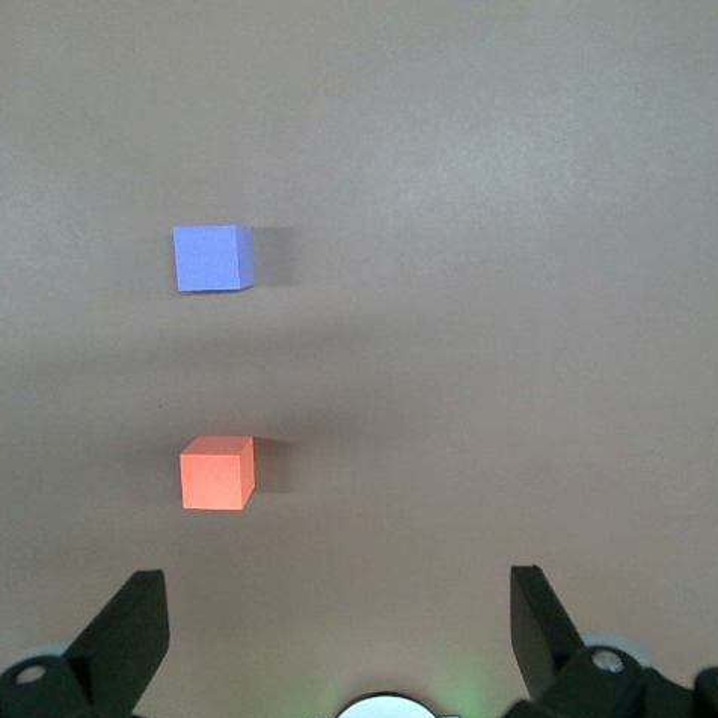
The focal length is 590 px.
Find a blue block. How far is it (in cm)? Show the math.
Location: (214, 255)
Opposite edges: (213, 227), (213, 290)
Size in pixels = 290 - 227 = 63 px
Actual size ≈ 5.9 cm
Distance = focal length * actual size / size in pixels = 590 * 5.9 / 63 = 55.3 cm
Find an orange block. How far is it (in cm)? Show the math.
Location: (214, 463)
Opposite edges: (181, 472), (254, 472)
Size in pixels = 254 - 181 = 73 px
Actual size ≈ 7.4 cm
Distance = focal length * actual size / size in pixels = 590 * 7.4 / 73 = 59.8 cm
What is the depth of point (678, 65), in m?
0.555
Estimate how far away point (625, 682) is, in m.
0.098
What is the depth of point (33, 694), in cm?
9.7
